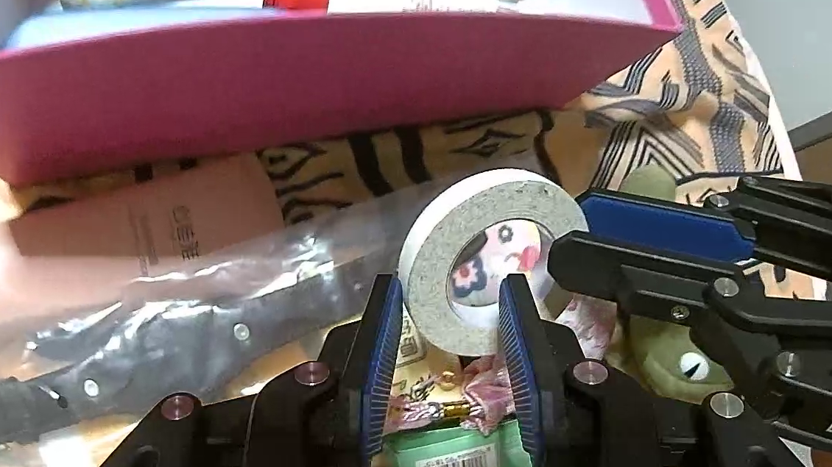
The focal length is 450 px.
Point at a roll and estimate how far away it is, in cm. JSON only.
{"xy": [489, 204], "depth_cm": 12.1}
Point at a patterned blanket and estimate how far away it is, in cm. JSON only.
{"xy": [686, 108], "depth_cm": 30.2}
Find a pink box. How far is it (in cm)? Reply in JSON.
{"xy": [73, 108], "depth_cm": 9.5}
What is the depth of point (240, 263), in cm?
15.1
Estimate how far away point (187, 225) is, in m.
0.15
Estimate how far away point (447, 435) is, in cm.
15.9
